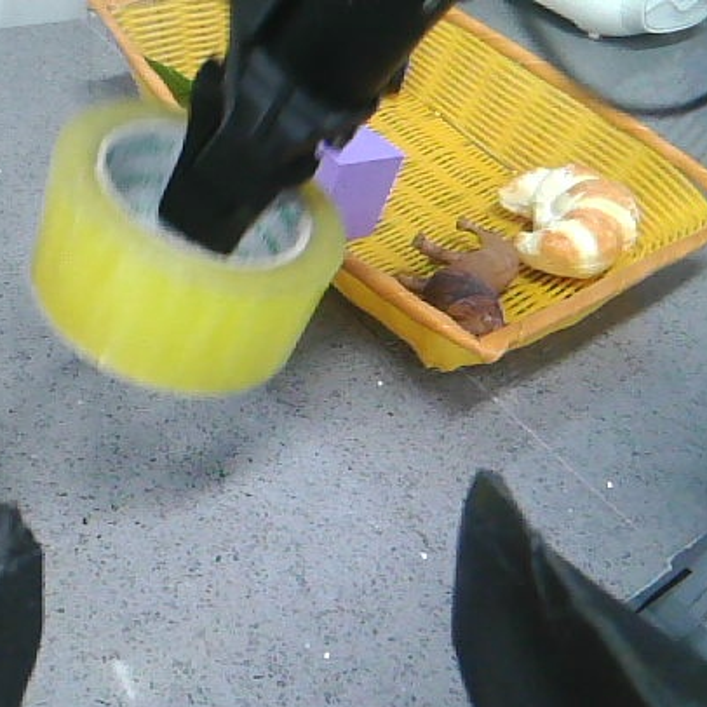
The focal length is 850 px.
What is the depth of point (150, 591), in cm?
36.1
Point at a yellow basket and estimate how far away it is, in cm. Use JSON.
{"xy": [483, 112], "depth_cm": 66.6}
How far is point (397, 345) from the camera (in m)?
0.50
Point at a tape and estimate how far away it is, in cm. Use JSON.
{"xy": [169, 314], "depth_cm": 27.9}
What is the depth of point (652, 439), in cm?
47.2
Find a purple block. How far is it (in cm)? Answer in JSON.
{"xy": [359, 173], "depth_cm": 50.4}
